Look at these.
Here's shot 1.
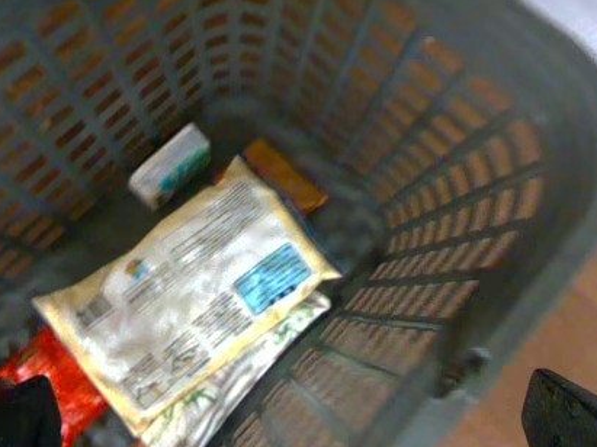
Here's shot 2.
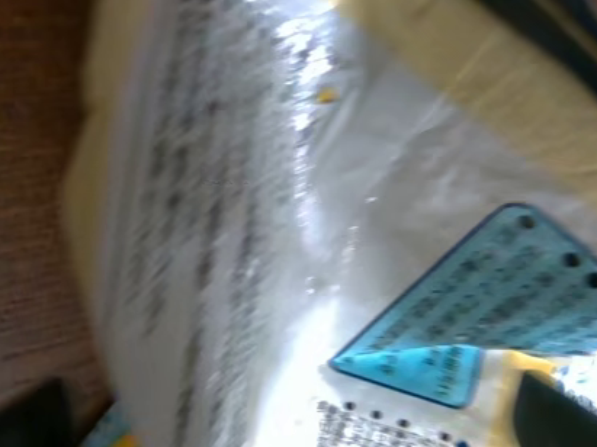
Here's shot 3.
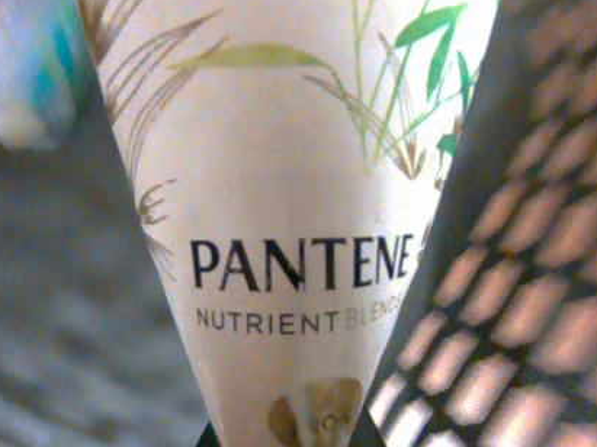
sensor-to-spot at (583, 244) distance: 6.8 in
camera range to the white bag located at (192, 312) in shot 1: 14.7 in
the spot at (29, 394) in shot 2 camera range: 3.2 in
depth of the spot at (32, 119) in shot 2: 3.8 in
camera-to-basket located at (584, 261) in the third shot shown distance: 6.6 in
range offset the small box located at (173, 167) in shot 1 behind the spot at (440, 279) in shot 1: 4.8 in
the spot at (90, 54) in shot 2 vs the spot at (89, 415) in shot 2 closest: The spot at (90, 54) in shot 2
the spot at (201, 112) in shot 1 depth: 18.1 in
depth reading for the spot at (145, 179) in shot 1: 15.7 in
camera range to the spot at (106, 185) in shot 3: 8.4 in
